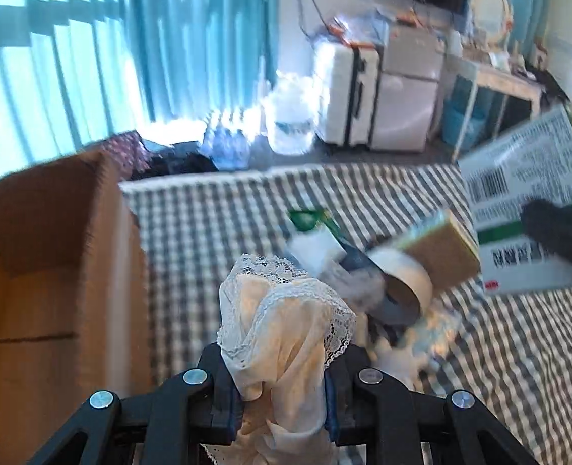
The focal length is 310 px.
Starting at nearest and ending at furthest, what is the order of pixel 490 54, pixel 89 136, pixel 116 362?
pixel 116 362
pixel 89 136
pixel 490 54

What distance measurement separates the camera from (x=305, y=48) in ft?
5.449

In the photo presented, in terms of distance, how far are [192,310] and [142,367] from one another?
8.2cm

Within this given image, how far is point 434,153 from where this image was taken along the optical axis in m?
1.891

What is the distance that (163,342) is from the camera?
10.08 inches

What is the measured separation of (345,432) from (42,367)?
30.7 cm

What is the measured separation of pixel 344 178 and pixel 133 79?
69.75 inches

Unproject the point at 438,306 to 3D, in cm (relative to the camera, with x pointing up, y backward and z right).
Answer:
(-7.7, -29.3, 16.1)

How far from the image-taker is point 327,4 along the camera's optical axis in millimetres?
1475

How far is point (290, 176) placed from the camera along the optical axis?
42.9 cm

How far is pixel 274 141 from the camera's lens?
1.714 meters

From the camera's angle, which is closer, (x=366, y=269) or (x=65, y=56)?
(x=366, y=269)

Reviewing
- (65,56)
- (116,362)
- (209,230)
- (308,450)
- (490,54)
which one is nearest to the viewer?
(308,450)

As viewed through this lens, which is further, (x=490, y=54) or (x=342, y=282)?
(x=490, y=54)

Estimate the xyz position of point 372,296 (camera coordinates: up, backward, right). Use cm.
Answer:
(-4.8, -22.5, 6.5)

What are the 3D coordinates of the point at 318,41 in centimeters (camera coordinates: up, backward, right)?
(109.0, -152.1, 18.8)

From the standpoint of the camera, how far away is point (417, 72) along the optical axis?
1.471 meters

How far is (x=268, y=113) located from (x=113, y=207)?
60.97 inches

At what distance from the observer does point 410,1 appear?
1.447m

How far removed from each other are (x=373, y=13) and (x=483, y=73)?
2.482ft

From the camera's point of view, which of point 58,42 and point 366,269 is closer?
point 366,269

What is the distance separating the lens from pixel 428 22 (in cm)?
155.7

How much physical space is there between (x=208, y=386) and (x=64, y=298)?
29.8cm
